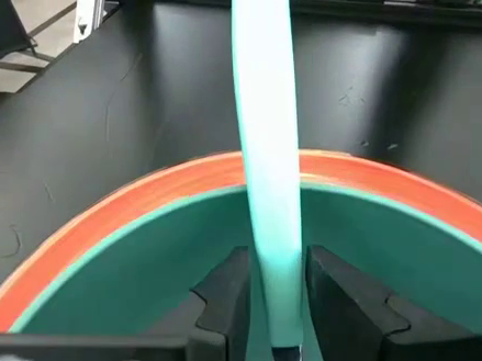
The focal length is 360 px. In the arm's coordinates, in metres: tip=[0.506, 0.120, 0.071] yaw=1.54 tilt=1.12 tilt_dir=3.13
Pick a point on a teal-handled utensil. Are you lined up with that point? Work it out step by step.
Teal-handled utensil: pixel (267, 165)
Going straight down, the gripper lands at: (277, 259)
Offset right in the picture ≈ -0.003 m
Offset up in the picture ≈ 0.009 m
Picture right, in the arm's axes = (cos(yaw), sin(yaw)) = (cos(1.54), sin(1.54)) = (0.031, 1.000)
Picture up, in the arm's axes = (-sin(yaw), cos(yaw)) = (-1.000, 0.031)
Move = offset right · picture right + offset up · picture up = -0.003 · (0.031, 1.000) + 0.009 · (-1.000, 0.031) = (-0.009, -0.003) m
Goal = tip + move = (0.506, 0.120) + (-0.009, -0.003) = (0.497, 0.117) m
Distance to move = √((-0.009)² + (-0.003)²) = 0.009 m
Lined up (within 0.02 m)? 0.009 < 0.02, so yes
